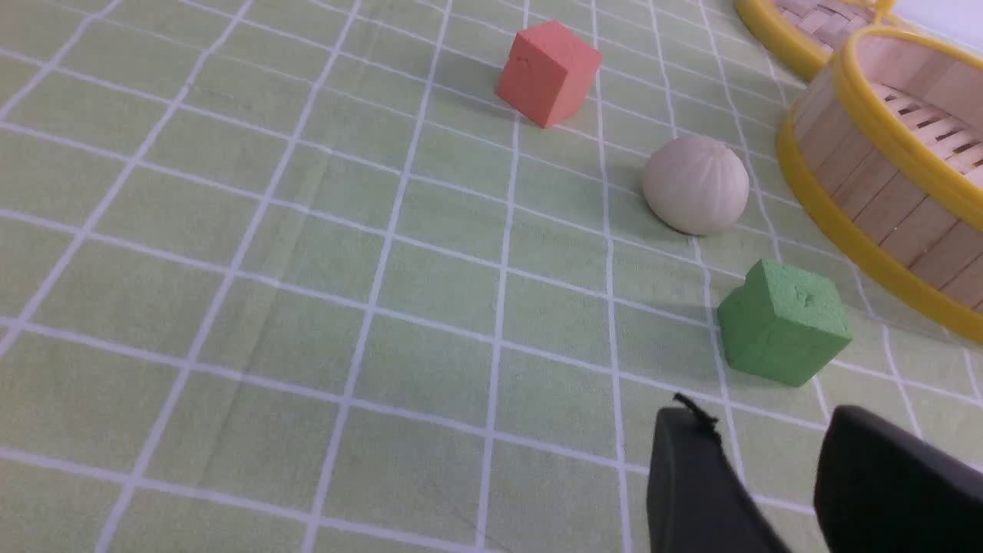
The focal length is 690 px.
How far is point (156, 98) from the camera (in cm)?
27.8
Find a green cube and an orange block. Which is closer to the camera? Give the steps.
Green cube: pixel (783, 321), depth ≈ 26.4 cm
Orange block: pixel (554, 62), depth ≈ 33.0 cm
Depths: 26.4 < 33.0
Answer: green cube
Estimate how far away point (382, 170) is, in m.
0.295
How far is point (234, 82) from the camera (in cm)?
30.0
